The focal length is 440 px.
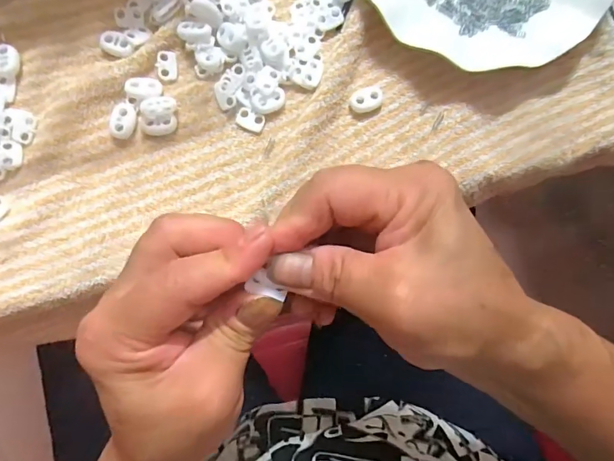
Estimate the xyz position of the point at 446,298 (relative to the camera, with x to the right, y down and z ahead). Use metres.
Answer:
(0.048, 0.023, 0.152)

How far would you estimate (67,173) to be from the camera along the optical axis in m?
0.282

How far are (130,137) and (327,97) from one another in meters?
0.130

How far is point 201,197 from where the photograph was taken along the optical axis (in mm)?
287

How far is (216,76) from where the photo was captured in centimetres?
29.3

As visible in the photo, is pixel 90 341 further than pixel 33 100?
No

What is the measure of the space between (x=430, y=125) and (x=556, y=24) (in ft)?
0.352

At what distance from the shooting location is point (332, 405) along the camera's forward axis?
317 millimetres

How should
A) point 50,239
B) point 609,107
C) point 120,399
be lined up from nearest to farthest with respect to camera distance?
point 120,399 < point 50,239 < point 609,107

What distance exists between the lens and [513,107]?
30.6 cm

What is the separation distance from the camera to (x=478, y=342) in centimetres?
15.7

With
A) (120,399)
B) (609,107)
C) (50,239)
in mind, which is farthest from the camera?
(609,107)

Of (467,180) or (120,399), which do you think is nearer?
(120,399)

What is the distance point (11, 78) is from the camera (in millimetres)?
288

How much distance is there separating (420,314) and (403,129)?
17.9 cm

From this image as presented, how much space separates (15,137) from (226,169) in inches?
5.25

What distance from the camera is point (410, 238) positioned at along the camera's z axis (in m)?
0.163

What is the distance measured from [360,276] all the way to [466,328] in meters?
0.041

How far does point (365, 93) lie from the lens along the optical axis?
293 mm

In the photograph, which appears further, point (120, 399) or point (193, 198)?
point (193, 198)

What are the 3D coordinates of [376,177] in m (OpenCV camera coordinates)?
(0.026, -0.020, 0.168)

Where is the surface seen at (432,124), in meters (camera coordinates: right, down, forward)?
(0.085, -0.071, 0.300)

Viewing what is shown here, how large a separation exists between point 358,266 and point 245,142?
0.158 meters
